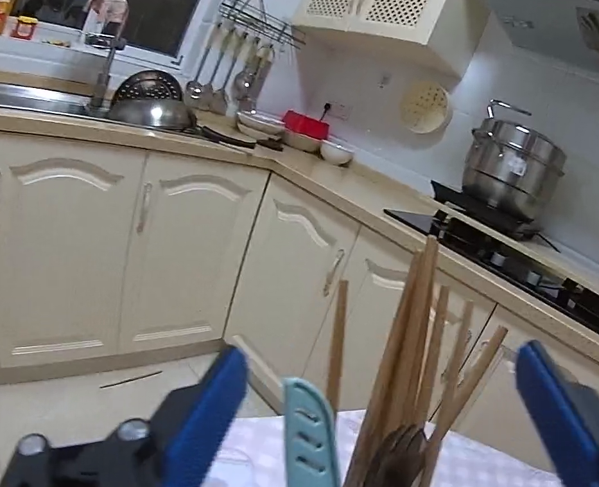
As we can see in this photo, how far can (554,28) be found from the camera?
3.014 feet

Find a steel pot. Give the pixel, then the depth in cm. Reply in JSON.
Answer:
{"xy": [511, 167], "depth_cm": 90.9}

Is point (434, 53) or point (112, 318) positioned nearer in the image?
point (112, 318)

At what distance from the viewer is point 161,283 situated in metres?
1.181

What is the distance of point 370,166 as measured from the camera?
167.7 cm

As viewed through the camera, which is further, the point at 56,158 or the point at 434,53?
the point at 434,53

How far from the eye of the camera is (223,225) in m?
1.241

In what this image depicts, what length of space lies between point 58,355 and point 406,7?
161.4 cm

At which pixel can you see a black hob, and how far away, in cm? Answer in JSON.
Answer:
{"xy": [517, 257], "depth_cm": 83.6}

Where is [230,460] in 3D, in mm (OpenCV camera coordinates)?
(-64, 174, 286)

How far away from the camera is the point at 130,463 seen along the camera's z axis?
71 millimetres

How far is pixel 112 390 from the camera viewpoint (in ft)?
3.659

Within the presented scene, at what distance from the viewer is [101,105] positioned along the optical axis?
1171 millimetres

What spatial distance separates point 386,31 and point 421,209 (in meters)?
0.661

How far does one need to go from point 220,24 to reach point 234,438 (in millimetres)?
1569

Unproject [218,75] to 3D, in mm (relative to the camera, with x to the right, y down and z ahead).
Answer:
(-368, -702, 1558)

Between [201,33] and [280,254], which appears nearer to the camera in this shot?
[280,254]

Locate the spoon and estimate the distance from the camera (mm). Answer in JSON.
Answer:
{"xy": [395, 462], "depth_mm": 143}

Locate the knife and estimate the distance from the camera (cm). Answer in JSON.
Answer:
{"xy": [312, 482], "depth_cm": 13.7}

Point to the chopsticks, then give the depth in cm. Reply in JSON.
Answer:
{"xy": [415, 327], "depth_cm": 16.6}

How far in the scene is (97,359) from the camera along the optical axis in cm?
112.6

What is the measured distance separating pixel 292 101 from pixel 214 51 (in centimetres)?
51.1
